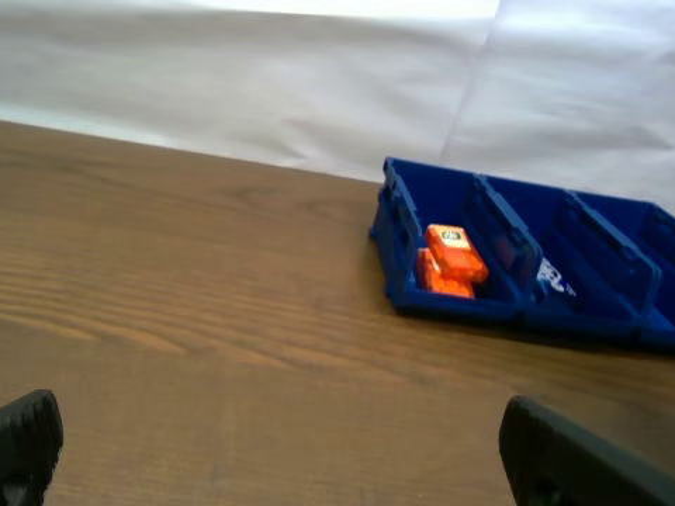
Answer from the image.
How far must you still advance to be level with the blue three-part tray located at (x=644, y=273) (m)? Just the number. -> 0.264
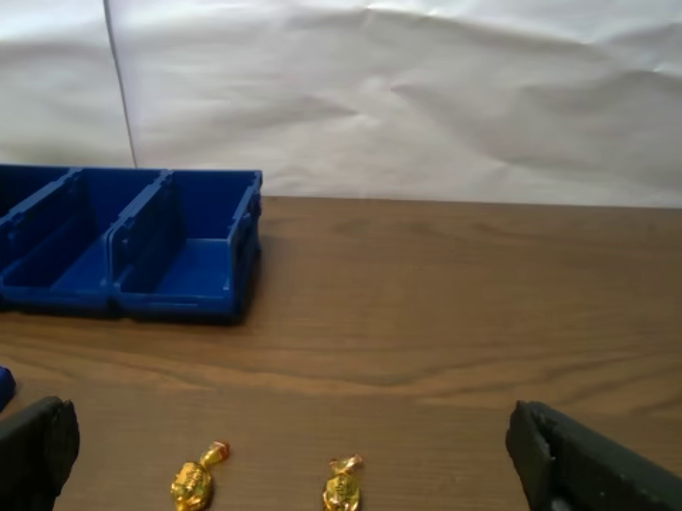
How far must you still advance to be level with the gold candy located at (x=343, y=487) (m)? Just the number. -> 0.089
